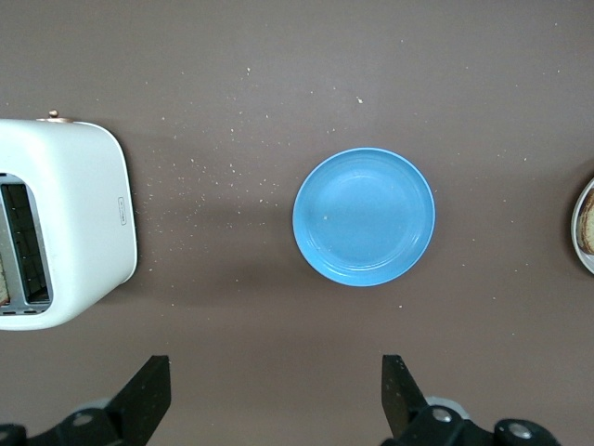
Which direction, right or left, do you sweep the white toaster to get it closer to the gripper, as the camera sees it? right
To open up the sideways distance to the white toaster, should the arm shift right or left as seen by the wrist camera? right
